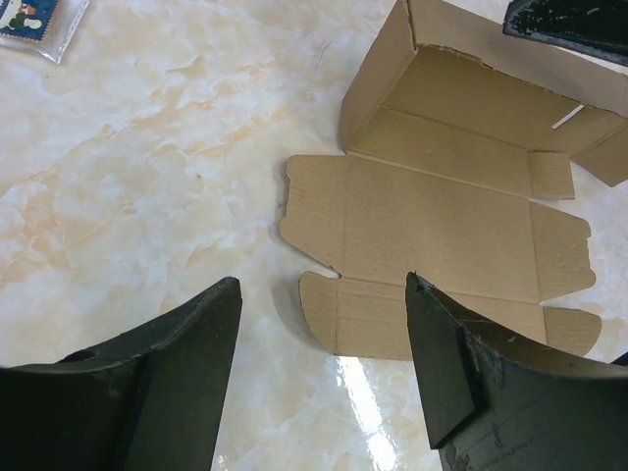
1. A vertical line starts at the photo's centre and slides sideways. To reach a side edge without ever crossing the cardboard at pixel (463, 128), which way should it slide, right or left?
left
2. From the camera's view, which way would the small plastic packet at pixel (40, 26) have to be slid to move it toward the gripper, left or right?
right
